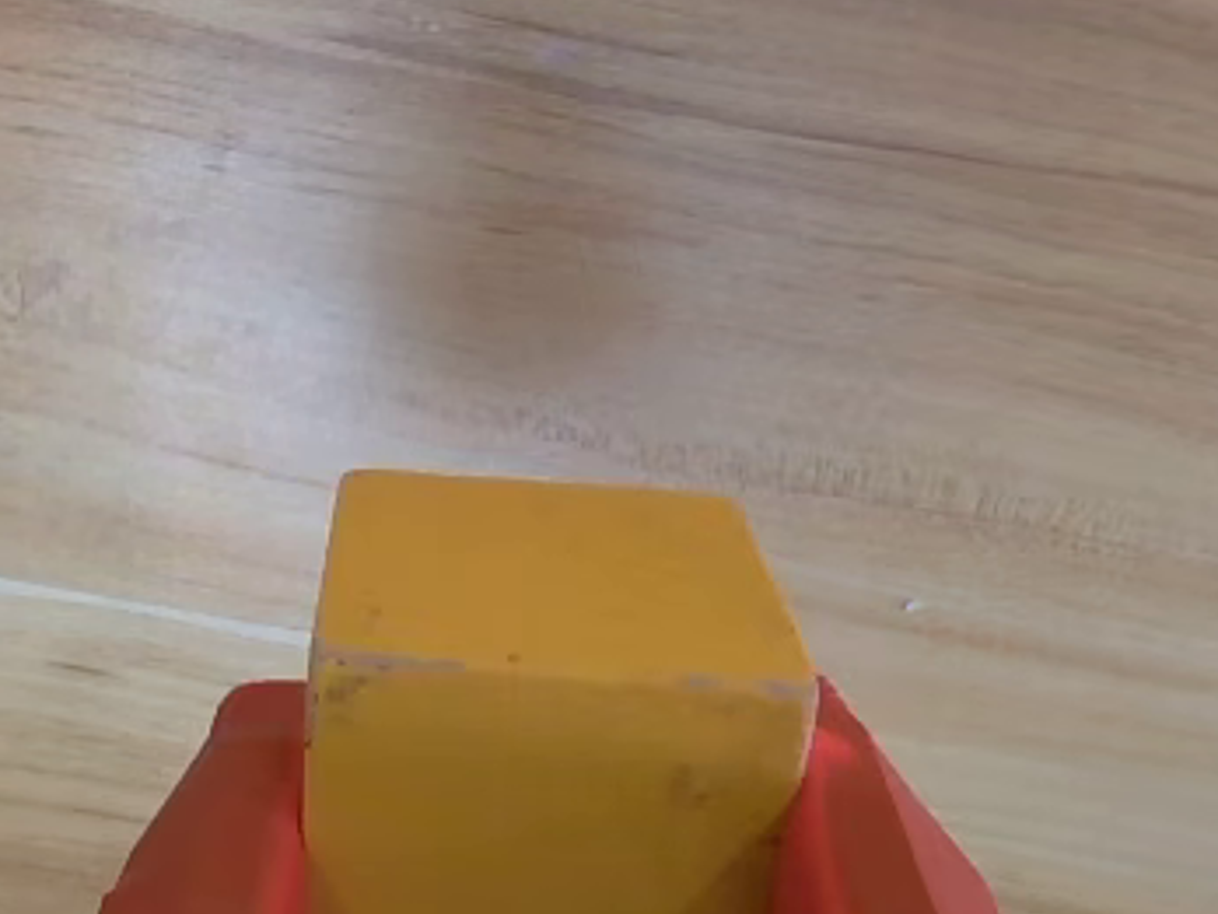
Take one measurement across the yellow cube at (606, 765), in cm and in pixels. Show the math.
Actual span ≈ 4.1 cm
Edges: (310, 745), (795, 778)
Span in pixels = √((795 − 310)² + (778 − 745)²) = 486 px
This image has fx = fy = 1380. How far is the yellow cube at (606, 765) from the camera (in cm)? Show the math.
Distance = focal length × actual span / span in pixels = 1380 × 4.1 / 486 = 11.6 cm
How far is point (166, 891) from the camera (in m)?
0.108
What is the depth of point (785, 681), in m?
0.113
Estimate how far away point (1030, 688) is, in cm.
24.6
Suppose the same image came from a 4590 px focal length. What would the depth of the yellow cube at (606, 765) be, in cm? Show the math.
Distance = focal length × actual span / span in pixels = 4590 × 4.1 / 486 = 38.7 cm
